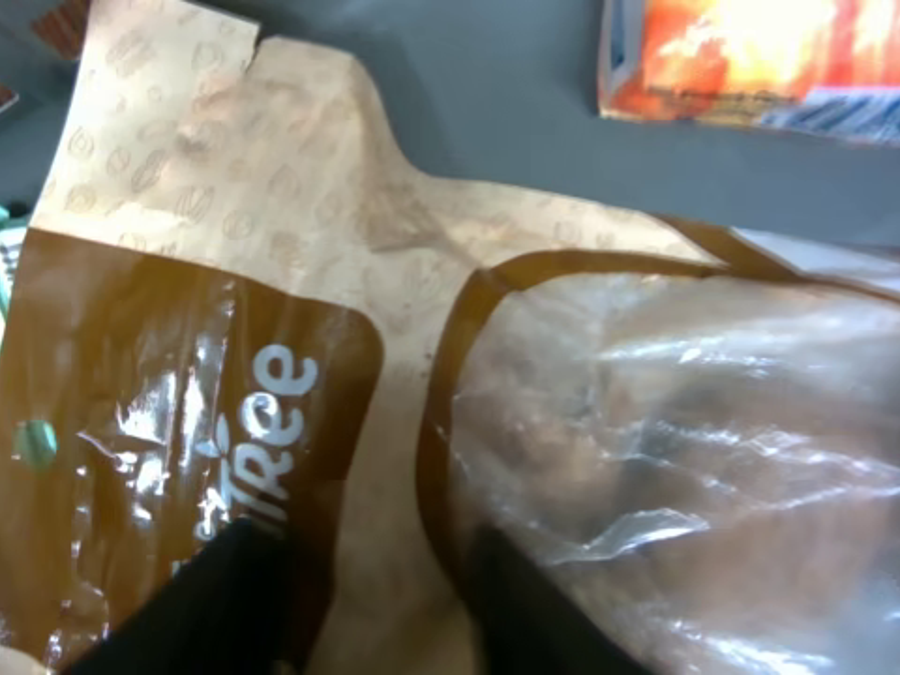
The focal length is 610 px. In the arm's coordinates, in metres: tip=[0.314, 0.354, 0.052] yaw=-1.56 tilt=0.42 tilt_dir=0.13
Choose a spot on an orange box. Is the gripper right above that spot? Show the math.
Orange box: at (848, 68)
Going straight down, the gripper lands at: (368, 554)
Offset right in the picture ≈ 0.074 m
Offset up in the picture ≈ 0.077 m
Picture right, in the arm's axes = (cos(yaw), sin(yaw)) = (cos(-1.56), sin(-1.56)) = (0.011, -1.000)
Picture up, in the arm's axes = (-sin(yaw), cos(yaw)) = (1.000, 0.011)
Move = offset right * picture right + offset up * picture up = 0.074 * (0.011, -1.000) + 0.077 * (1.000, 0.011) = (0.078, -0.073) m
Goal = tip + move = (0.314, 0.354) + (0.078, -0.073) = (0.392, 0.281) m
Distance to move = sqrt(0.078^2 + (-0.073)^2) = 0.107 m
Lined up (within 0.02 m)? 0.107 >= 0.02, so no
